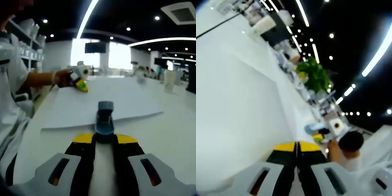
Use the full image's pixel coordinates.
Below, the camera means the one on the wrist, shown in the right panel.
Operator: Give me the range from the camera to the green leafy plant seen at <315, 78>.
Robot: The range from the camera to the green leafy plant seen at <315, 78> is 56.1 cm.
Operator: Could you check which is nearer to the camera, pixel <226, 83> or pixel <279, 124>?
Robot: Pixel <226, 83> and pixel <279, 124> differ in depth, and the closer of them is pixel <226, 83>.
Operator: Estimate the distance that separates pixel <279, 124> and the green leafy plant seen at <315, 78>.
Robot: As the crow flies, pixel <279, 124> to the green leafy plant seen at <315, 78> is 47.1 cm.
Operator: Which one is closer up, pixel <229, 130> or pixel <229, 74>?
Robot: Comparing pixel <229, 130> with pixel <229, 74>, the nearer to the camera is pixel <229, 130>.
Operator: For this image, determine the depth of pixel <236, 122>.
Robot: The camera's distance to pixel <236, 122> comes out to 8.1 cm.
